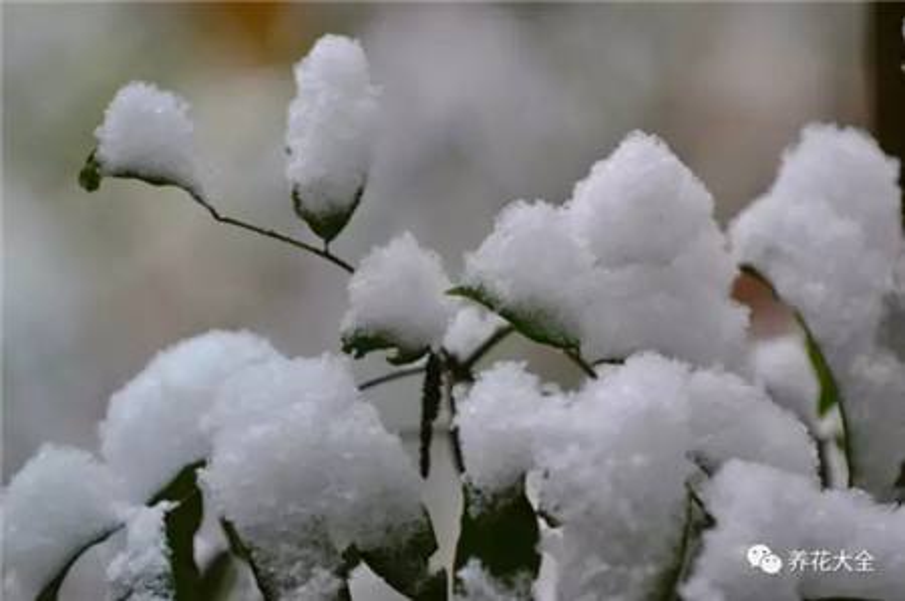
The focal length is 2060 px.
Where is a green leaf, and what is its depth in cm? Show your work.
Pixel: (819, 372)
Edges: (753, 266), (855, 479)
Apparent size = sqrt((855 - 753)^2 + (479 - 266)^2) = 236 px
Real size ≈ 5.5 cm
Depth = focal length * real size / apparent size = 2060 * 5.5 / 236 = 48.0 cm
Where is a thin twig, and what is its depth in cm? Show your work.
Pixel: (272, 234)
Edges: (188, 191), (354, 268)
Apparent size = sqrt((354 - 188)^2 + (268 - 191)^2) = 183 px
Real size ≈ 3.7 cm
Depth = focal length * real size / apparent size = 2060 * 3.7 / 183 = 41.7 cm
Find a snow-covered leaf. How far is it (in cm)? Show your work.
Pixel: (499, 533)
Edges: (467, 485), (517, 581)
Apparent size = sqrt((517 - 467)^2 + (581 - 485)^2) = 108 px
Real size ≈ 2.0 cm
Depth = focal length * real size / apparent size = 2060 * 2.0 / 108 = 38.1 cm
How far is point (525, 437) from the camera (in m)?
0.382
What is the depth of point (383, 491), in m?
0.388
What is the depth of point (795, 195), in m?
0.459
